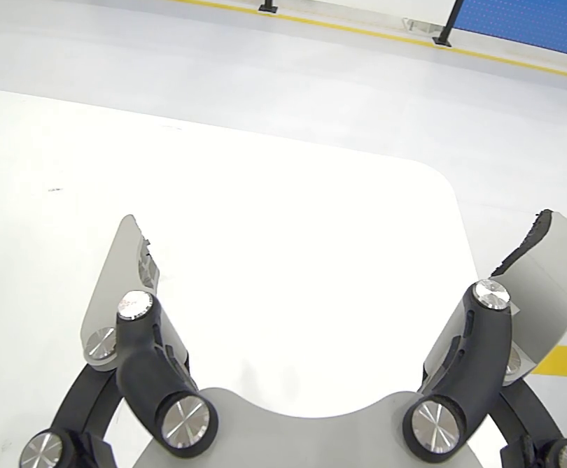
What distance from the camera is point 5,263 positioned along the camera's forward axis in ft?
1.035

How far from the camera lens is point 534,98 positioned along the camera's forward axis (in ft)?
6.375

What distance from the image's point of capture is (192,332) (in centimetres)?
28.8

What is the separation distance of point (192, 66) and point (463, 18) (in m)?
1.924

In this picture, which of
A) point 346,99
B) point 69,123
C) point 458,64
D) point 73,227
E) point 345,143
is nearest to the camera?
point 73,227

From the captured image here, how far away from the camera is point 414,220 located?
0.364 metres

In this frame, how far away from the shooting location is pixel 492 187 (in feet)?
4.598

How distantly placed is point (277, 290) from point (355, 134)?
1.351 meters

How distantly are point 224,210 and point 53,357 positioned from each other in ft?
0.585

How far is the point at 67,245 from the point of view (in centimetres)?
33.0

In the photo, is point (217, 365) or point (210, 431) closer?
point (210, 431)

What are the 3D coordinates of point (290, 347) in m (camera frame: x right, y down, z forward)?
(0.004, 0.088, 0.282)

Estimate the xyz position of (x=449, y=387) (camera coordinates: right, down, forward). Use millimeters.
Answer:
(33, 31, 67)

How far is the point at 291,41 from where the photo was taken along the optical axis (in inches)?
76.70

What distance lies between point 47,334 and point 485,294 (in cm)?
31.0

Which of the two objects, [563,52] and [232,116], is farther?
[563,52]

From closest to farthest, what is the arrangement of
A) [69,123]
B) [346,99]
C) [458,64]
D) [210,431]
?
[210,431]
[69,123]
[346,99]
[458,64]

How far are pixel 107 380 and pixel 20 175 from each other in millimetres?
379

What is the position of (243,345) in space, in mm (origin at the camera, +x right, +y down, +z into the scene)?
(-32, 85, 283)

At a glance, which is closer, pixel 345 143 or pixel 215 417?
pixel 215 417

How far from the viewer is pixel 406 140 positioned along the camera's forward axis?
1540 mm

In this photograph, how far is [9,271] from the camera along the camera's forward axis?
1.021 feet

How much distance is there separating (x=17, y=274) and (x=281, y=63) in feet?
5.867
